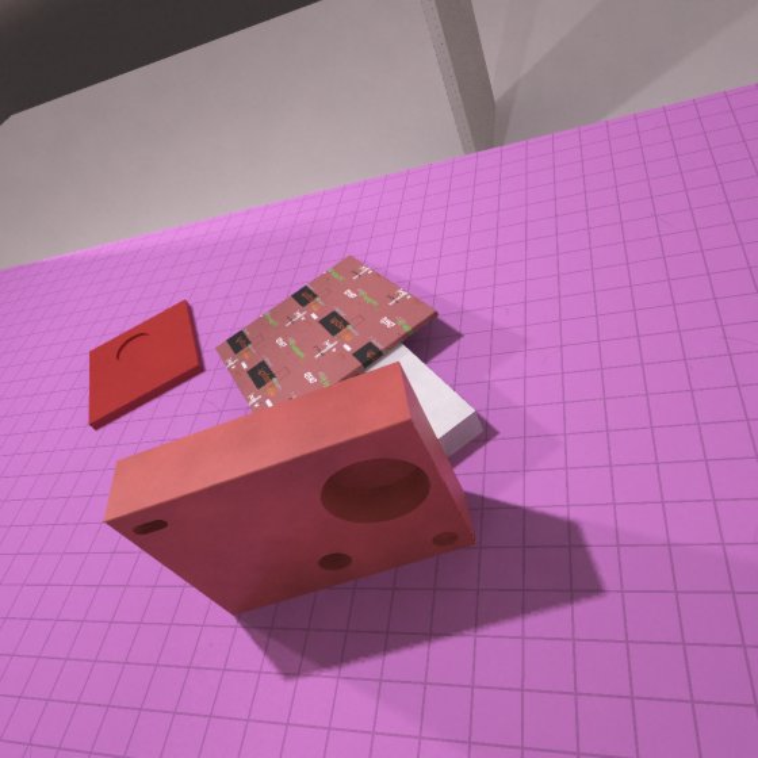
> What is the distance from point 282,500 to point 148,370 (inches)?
About 11 in.
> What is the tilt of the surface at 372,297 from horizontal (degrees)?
About 9 deg.
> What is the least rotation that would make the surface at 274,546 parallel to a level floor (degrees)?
About 90 deg.
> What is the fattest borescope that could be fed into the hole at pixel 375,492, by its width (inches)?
About 2 in.
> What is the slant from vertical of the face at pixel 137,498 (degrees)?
About 90 deg.
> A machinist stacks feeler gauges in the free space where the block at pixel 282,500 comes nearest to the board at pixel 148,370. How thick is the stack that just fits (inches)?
About 7 in.
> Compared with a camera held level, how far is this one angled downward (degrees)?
About 44 deg.
